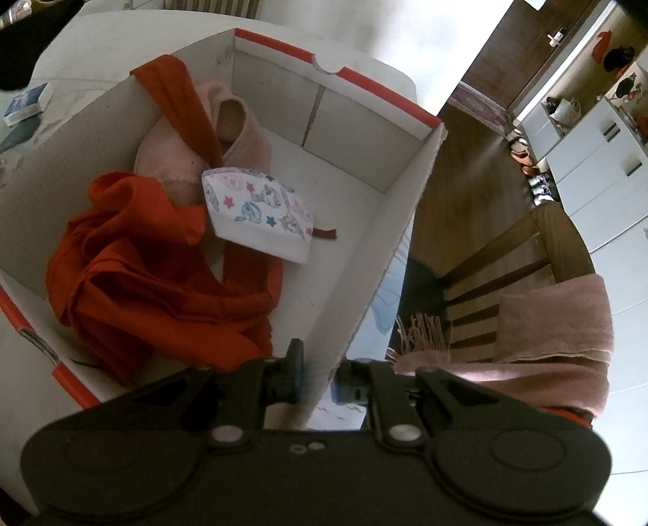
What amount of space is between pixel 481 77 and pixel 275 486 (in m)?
3.124

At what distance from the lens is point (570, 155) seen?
59.32 inches

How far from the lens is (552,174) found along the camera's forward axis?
1761 millimetres

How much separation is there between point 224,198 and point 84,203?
0.116 m

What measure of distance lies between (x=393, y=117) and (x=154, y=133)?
0.628ft

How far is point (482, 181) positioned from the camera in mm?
1634

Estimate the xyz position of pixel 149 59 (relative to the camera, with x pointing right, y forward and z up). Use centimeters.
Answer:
(-25.7, 30.7, 32.1)

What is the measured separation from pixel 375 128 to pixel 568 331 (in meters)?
0.376

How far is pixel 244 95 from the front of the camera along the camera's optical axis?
26.3 centimetres

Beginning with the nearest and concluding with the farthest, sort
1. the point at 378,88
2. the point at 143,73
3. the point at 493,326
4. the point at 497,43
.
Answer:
the point at 143,73 → the point at 378,88 → the point at 493,326 → the point at 497,43

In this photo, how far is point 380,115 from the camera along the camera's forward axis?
21.9 centimetres

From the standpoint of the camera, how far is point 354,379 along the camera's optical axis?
0.096m

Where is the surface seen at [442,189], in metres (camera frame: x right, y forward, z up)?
(0.636, 1.473, 0.458)

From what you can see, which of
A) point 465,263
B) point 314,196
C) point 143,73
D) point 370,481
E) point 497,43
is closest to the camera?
point 370,481

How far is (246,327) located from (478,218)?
1595 millimetres

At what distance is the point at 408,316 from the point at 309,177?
1.447 feet

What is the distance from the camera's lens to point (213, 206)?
0.175 meters

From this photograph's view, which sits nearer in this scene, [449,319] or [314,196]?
[314,196]

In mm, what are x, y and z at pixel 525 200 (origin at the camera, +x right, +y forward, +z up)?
(1422, 1735, 525)

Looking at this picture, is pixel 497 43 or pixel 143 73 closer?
pixel 143 73

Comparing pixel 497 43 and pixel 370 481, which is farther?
pixel 497 43

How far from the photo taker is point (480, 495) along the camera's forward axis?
35 millimetres

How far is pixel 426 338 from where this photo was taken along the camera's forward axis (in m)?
0.612
